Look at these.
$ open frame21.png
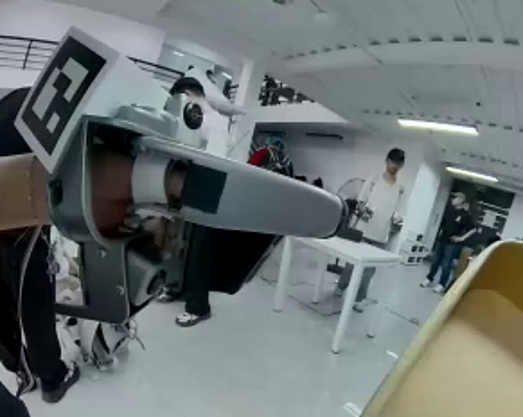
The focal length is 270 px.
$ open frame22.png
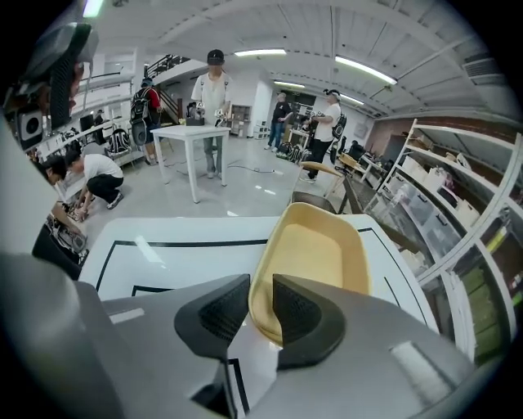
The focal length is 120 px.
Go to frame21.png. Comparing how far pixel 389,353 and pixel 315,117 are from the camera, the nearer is pixel 389,353.
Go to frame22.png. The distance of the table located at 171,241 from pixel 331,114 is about 236 cm.
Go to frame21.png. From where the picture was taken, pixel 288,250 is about 235 cm away.
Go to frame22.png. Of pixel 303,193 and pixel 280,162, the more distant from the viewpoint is pixel 280,162.
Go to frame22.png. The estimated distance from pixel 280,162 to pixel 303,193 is 214 cm.
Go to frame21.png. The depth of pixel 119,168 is 14 cm.
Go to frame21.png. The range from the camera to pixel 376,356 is 175 cm.
